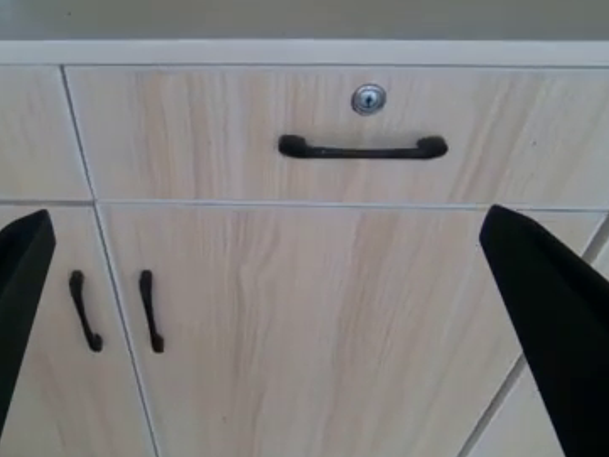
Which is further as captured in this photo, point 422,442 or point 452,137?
point 422,442

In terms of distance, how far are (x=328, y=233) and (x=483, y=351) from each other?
32.4cm

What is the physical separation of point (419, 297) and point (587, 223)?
0.18 m

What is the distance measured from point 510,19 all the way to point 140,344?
528 millimetres

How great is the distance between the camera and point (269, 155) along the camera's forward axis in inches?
18.65

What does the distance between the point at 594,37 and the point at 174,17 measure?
1.040 ft

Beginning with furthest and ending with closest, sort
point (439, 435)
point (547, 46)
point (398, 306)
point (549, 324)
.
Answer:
point (439, 435)
point (398, 306)
point (547, 46)
point (549, 324)

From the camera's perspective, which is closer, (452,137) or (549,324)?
(549,324)

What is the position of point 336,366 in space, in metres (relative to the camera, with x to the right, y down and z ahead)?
(0.042, 0.187, 0.747)

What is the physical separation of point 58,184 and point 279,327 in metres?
0.31

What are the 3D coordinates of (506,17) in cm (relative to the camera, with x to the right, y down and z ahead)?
(15.6, -16.5, 46.2)

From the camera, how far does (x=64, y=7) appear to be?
438 millimetres

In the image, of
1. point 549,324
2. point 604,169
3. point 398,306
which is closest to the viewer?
point 549,324

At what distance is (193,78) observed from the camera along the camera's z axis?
41.4 cm

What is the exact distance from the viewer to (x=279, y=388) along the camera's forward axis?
30.74 inches

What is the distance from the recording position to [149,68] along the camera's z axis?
40.4 centimetres

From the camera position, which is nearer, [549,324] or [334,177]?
[549,324]

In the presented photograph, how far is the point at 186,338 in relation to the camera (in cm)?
67.0

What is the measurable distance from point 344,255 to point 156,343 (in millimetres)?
263

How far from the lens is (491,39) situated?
1.425ft

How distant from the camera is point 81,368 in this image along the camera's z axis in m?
0.72

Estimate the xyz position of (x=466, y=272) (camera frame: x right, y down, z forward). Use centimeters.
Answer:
(17.2, 4.9, 62.1)

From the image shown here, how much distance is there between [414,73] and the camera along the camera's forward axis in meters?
0.43
